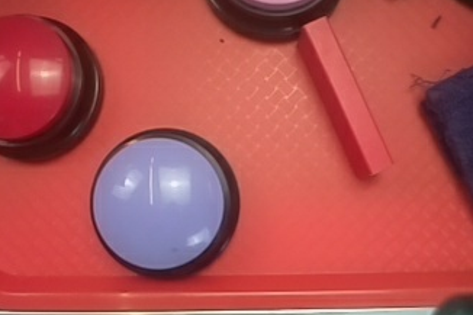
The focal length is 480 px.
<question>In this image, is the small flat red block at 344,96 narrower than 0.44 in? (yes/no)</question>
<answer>no</answer>
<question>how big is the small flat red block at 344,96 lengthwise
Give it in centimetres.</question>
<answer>Around 9.0 cm, longest side.</answer>
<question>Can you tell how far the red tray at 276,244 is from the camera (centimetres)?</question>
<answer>Depth: 28.7 cm.</answer>
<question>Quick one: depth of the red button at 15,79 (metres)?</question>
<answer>Roughly 0.256 m from the viewpoint.</answer>
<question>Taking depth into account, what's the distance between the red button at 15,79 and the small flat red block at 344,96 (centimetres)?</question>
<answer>The distance is about 17.9 cm.</answer>
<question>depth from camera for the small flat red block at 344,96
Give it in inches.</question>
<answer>Somewhere near 10.2 in.</answer>
